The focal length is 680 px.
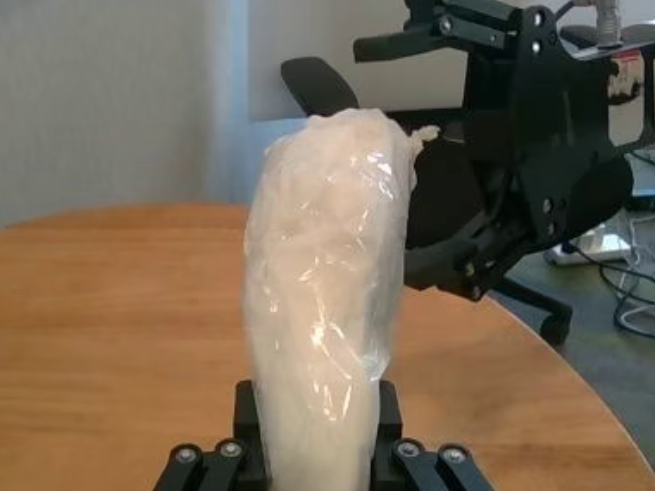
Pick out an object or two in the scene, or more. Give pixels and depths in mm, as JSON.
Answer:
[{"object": "black office chair", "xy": [316, 81], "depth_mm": 1168}]

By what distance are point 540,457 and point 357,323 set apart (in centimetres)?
27.0

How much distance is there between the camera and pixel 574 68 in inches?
10.24

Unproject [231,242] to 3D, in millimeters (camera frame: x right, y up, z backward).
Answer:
(-76, 3, -531)

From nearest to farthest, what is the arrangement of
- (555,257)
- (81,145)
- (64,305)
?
(64,305) < (81,145) < (555,257)

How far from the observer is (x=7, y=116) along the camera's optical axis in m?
0.66

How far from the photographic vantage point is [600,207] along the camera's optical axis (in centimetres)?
113.3

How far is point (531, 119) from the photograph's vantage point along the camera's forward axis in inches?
9.91

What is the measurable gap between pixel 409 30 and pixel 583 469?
269 mm

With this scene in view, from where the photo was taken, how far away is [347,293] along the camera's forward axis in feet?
0.52

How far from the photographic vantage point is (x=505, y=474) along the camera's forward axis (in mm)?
375

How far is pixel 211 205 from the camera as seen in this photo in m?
0.57

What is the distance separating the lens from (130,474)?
14.45 inches

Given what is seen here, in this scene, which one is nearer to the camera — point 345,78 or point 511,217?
point 511,217

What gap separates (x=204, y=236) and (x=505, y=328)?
9.28 inches

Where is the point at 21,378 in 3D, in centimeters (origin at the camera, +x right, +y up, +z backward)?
(-19.3, -8.4, -41.7)

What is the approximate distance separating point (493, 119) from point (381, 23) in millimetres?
1051

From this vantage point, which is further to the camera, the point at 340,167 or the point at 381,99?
the point at 381,99
